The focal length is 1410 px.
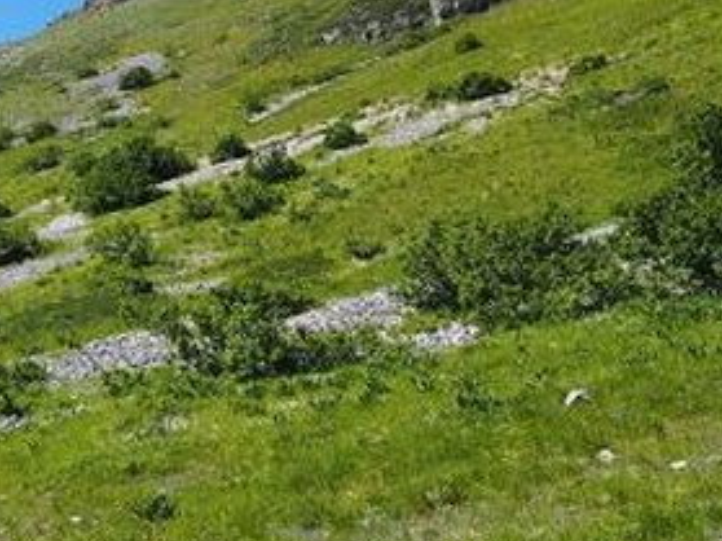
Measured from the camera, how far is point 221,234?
2236 inches

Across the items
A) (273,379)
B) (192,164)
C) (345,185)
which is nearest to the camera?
(273,379)

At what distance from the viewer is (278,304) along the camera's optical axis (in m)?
42.3

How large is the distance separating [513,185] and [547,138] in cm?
538

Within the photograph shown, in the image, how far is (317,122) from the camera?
77.1m

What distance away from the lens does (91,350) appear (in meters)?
43.2

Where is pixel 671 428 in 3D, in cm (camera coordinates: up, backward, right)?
(-253, -2298, 491)

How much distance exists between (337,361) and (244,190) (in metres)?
26.9

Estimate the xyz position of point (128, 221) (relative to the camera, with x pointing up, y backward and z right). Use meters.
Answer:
(2.27, -64.03, -10.60)

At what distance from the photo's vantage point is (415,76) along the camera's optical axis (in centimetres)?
7969

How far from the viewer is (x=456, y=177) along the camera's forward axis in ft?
175

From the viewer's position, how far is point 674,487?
63.5ft

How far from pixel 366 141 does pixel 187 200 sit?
30.4 feet

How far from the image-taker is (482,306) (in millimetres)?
35788

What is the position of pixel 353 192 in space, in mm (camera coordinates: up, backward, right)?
(3035, -56611, -356)

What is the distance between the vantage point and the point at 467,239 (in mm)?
41053

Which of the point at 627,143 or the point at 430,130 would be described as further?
the point at 430,130

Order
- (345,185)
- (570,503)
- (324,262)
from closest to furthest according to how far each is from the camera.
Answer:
(570,503), (324,262), (345,185)

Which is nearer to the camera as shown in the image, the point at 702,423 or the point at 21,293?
the point at 702,423

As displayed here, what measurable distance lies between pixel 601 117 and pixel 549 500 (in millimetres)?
35310

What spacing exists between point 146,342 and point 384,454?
19.2 meters

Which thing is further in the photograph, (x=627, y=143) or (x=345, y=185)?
(x=345, y=185)

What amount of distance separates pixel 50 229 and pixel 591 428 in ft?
166
